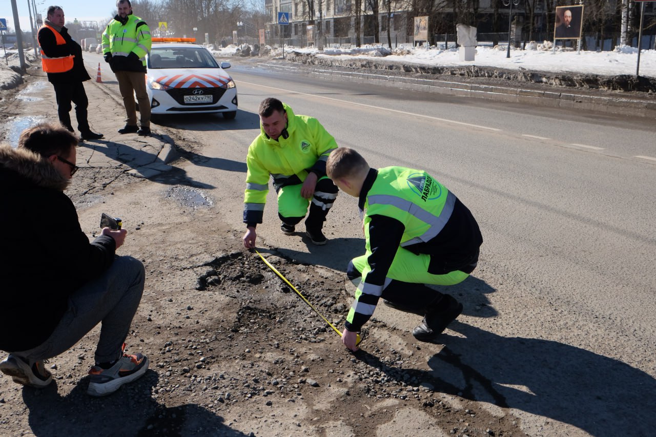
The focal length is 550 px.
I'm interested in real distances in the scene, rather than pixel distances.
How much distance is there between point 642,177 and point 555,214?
2016 millimetres

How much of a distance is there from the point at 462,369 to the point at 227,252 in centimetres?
216

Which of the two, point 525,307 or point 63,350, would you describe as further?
point 525,307

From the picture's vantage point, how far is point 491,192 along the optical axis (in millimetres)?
5910

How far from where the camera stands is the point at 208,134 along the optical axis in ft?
31.7

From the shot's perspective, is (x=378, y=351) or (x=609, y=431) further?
(x=378, y=351)

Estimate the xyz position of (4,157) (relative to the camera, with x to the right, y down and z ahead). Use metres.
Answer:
(-1.31, -0.25, 2.22)

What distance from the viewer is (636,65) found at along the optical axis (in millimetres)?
16453

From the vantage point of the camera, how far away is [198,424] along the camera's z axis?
242cm

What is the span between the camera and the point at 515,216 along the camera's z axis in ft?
16.8

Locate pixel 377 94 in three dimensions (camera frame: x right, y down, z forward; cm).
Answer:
(148, -371, 1636)

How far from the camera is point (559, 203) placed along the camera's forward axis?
5461 mm

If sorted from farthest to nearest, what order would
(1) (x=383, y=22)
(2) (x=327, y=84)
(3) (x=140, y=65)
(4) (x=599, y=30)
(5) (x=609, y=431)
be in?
(1) (x=383, y=22) > (4) (x=599, y=30) > (2) (x=327, y=84) > (3) (x=140, y=65) > (5) (x=609, y=431)

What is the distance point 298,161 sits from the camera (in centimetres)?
446

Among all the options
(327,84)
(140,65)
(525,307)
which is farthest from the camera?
(327,84)

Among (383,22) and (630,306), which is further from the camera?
(383,22)

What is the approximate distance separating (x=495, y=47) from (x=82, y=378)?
28333 mm

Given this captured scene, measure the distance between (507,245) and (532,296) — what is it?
94 cm

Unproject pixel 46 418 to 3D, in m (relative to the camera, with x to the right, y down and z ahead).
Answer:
(-1.27, 0.90, 2.47)

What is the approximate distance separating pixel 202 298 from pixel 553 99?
13434 millimetres

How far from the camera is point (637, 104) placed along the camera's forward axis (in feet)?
41.4

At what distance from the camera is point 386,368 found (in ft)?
9.29

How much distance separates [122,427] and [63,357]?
29.3 inches
